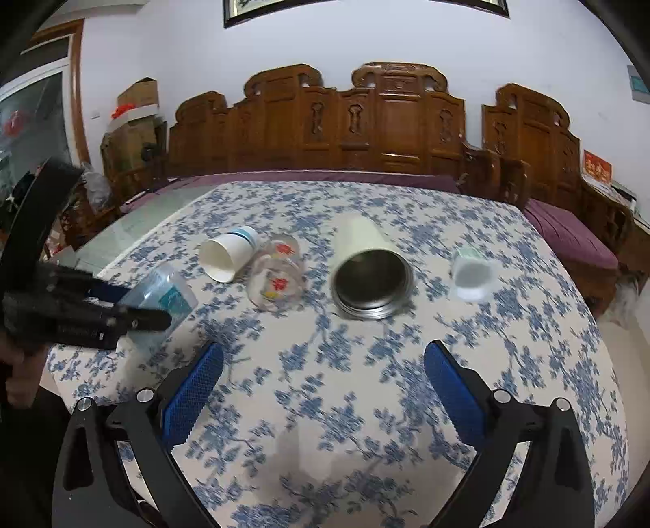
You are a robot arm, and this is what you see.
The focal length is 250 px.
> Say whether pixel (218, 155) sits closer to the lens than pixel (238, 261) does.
No.
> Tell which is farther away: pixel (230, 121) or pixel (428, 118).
pixel (230, 121)
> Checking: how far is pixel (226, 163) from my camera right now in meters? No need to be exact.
Around 1.5 m.
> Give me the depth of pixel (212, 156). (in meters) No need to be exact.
Its depth is about 1.5 m.
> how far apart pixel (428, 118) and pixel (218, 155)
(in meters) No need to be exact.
About 1.4 m, straight-line.
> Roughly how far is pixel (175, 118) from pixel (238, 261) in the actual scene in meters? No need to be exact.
About 2.0 m apart.
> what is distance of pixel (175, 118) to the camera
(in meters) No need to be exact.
1.5 m from the camera.
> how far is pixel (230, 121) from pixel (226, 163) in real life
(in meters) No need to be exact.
roughly 0.3 m
